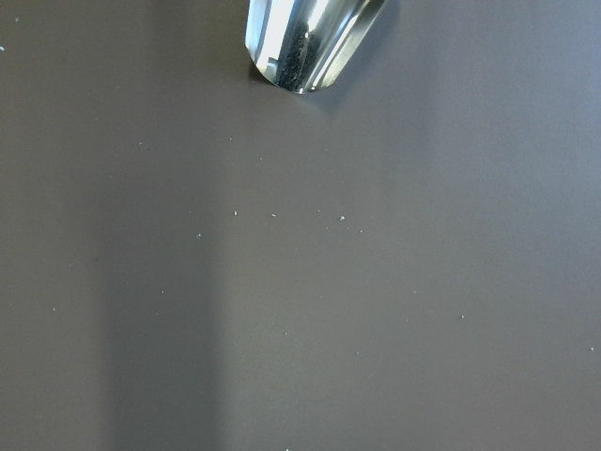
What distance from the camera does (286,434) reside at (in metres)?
0.339

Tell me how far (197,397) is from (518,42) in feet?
1.179

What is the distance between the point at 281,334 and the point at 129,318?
116 millimetres

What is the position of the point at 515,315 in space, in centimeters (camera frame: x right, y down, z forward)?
(16.5, 7.0, 33.5)

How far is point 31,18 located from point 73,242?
164mm

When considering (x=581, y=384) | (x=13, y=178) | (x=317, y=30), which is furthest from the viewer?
(x=581, y=384)

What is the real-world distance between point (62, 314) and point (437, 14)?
35.6cm

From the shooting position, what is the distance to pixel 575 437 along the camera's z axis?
34.4 cm

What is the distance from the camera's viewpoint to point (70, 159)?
0.318 meters

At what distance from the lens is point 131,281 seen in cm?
32.6

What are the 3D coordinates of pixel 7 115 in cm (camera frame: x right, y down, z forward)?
(-21.4, -7.9, 31.5)

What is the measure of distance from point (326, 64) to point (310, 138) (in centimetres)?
5.3

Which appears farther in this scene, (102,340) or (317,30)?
(102,340)

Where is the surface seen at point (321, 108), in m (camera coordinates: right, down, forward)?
(0.015, -0.085, 0.319)

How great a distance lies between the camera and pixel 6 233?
32.1 cm

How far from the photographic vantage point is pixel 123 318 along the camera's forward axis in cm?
32.8

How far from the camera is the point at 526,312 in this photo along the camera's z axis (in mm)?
335

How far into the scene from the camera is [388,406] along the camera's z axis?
33.9 centimetres

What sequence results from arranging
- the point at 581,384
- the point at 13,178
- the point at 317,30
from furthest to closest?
the point at 581,384 > the point at 13,178 > the point at 317,30

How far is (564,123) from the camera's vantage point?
0.324 metres

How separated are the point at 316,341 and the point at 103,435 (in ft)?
0.592

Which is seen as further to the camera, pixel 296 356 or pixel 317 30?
pixel 296 356

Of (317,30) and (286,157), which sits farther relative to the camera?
(286,157)
